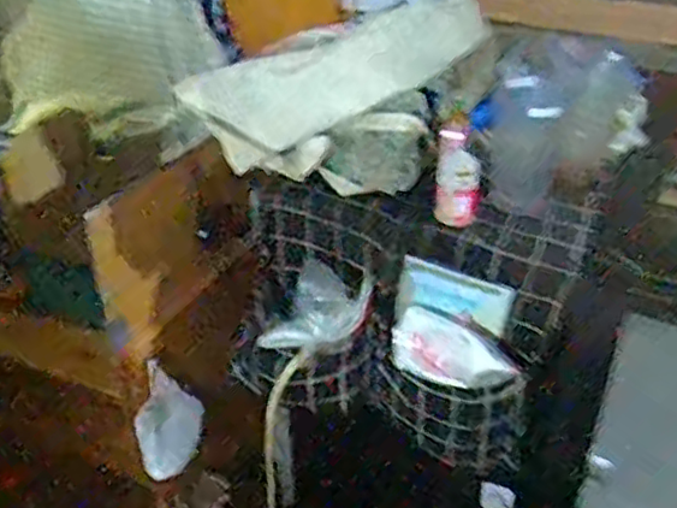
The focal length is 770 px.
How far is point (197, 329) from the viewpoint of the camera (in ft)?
3.559

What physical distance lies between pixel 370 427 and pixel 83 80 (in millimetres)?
735

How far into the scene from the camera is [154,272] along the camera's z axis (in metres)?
1.021

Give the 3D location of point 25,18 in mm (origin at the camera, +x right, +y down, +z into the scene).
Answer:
(-494, -371, 1264)

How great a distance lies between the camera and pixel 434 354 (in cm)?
88.3

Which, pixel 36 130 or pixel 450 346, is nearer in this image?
pixel 450 346

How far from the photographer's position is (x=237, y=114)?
940mm

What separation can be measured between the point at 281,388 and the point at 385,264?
0.724ft

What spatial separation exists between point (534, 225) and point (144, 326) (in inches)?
20.27

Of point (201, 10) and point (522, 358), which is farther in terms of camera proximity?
point (201, 10)

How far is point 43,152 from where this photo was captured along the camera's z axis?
120.2 cm

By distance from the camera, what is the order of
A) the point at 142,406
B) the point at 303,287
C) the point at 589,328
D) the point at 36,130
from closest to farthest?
the point at 589,328 < the point at 303,287 < the point at 142,406 < the point at 36,130

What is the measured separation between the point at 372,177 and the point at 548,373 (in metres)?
0.318

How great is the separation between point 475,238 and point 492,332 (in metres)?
0.120

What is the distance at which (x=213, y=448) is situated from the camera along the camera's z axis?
1.168m

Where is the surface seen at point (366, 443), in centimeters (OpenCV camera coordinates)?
(3.7, 25.3, 102.2)

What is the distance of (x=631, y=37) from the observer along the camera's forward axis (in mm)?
964

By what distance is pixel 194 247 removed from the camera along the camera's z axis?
1037mm

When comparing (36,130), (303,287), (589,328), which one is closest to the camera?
(589,328)

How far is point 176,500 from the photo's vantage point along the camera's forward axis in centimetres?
119.8

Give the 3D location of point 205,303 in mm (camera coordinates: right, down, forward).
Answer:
(-179, 68, 1049)

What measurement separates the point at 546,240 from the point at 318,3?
659 mm
